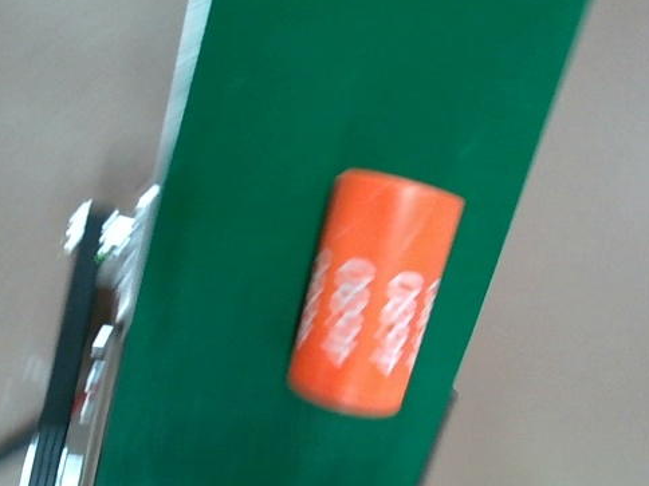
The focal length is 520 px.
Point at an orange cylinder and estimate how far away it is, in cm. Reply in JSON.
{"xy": [390, 226], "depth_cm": 19.0}
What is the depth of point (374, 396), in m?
0.206
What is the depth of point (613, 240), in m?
0.341
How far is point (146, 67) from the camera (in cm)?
23.4
